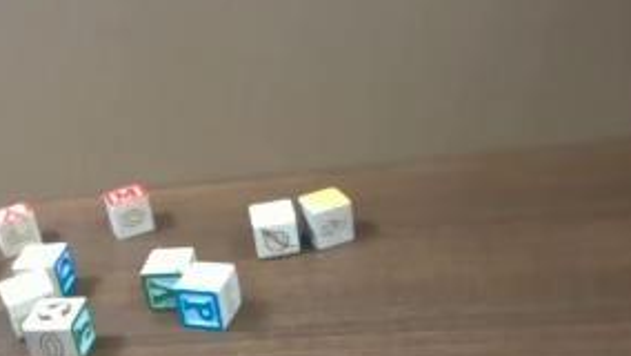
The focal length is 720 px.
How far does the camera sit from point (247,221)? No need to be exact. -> Roughly 56 cm.
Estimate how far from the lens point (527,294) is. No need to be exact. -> Its depth is about 44 cm.
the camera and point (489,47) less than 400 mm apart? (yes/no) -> no
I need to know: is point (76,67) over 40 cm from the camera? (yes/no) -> yes
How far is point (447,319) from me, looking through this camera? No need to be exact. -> It's roughly 42 cm from the lens.
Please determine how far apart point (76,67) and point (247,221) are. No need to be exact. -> It comes to 20 cm.
